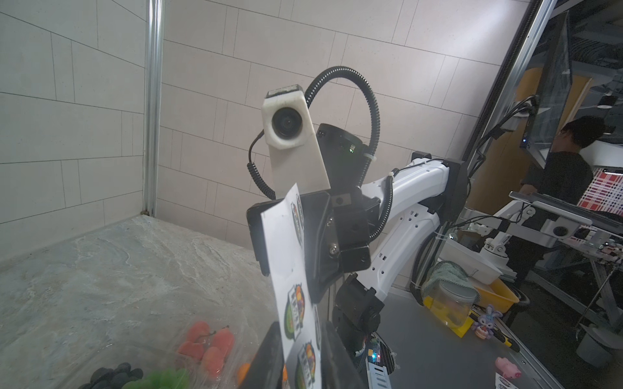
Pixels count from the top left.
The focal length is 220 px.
### Please estimate how far the sticker sheet at pixel (282, 219) lies ahead of the gripper tips along its pointing axis. (in mm) Digits only.
8

### Sideways distance, fingertips to the sticker sheet at pixel (282, 219)? (in mm) Digits only. Positive means right.
-8

### Please tell me how far I should go up or down in the tool frame to center on the sticker sheet at pixel (282, 219). (in mm) Digits only. Use signs: + is up.
46

